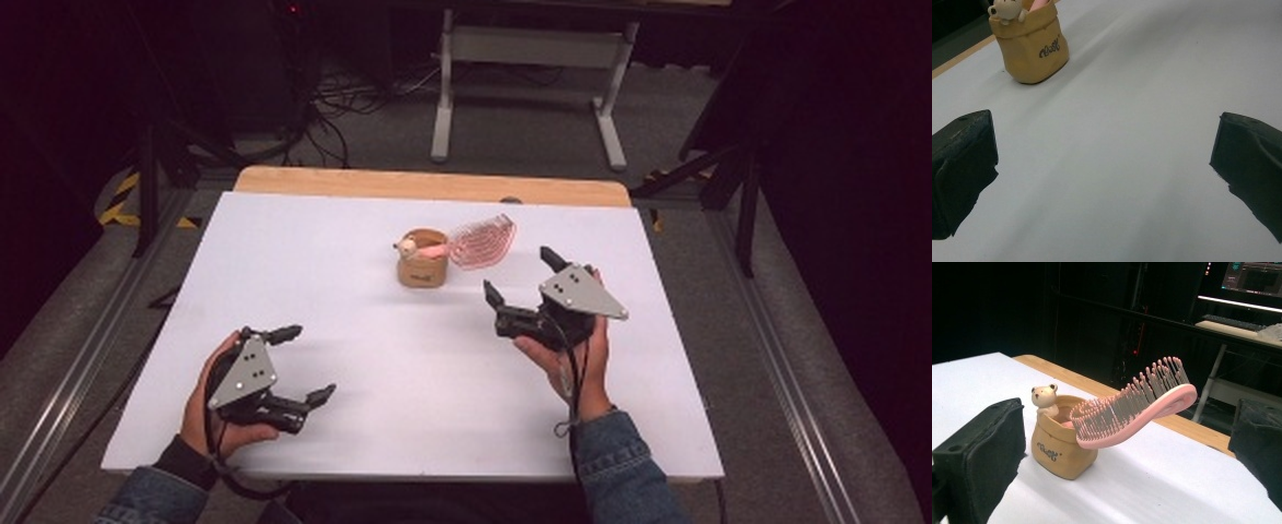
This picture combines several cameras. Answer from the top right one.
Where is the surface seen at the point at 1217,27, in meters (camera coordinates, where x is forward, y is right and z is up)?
(0.308, 0.137, 0.130)

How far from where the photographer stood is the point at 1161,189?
0.529 feet

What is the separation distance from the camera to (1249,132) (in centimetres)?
7.7

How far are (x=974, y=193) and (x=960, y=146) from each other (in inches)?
0.70

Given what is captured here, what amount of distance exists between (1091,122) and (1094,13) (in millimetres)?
294

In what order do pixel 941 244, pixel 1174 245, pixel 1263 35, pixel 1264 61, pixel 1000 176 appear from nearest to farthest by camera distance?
pixel 1174 245, pixel 941 244, pixel 1000 176, pixel 1264 61, pixel 1263 35

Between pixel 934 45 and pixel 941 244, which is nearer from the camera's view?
pixel 941 244

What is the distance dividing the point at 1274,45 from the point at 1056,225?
277 millimetres

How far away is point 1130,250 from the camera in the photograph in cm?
13.7

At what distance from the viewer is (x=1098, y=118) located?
0.732ft

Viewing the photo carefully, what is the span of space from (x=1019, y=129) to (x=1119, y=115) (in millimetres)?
100

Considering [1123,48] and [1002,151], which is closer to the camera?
[1002,151]

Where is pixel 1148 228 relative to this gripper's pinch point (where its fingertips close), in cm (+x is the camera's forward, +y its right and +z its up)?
(3.2, 2.4, -5.7)

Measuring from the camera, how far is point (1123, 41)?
0.326 metres

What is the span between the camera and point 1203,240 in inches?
5.32

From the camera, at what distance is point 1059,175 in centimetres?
18.3

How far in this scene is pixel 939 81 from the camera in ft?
1.146

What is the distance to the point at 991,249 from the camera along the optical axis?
5.82 inches

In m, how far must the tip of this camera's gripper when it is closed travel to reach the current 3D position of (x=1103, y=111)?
0.119

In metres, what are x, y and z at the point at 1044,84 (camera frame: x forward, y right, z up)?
(0.285, -0.077, 0.057)

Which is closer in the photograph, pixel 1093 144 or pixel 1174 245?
pixel 1174 245

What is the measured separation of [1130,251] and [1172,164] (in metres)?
0.068

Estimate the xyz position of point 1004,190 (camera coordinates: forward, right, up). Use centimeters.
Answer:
(18.0, -8.0, -4.7)

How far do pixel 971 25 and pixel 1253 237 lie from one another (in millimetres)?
1889

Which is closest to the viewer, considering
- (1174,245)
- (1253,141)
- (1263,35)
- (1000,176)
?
(1253,141)

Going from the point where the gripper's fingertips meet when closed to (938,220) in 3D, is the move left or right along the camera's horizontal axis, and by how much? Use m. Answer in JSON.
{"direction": "left", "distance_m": 0.048}

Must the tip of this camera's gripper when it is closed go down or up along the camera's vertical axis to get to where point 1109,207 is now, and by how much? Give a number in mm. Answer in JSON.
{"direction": "down", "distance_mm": 48}
